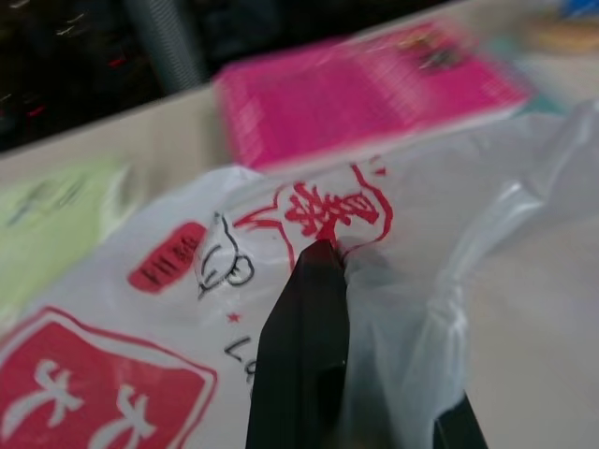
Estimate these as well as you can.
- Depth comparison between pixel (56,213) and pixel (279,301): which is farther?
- pixel (56,213)
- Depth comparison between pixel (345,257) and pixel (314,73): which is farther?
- pixel (314,73)
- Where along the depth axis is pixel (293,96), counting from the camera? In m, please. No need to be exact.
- ~0.31 metres
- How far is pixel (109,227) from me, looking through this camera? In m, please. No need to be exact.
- ~0.28 metres
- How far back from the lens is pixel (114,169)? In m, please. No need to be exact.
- ~0.31 metres
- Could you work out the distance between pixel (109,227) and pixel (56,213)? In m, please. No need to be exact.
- ~0.05 metres
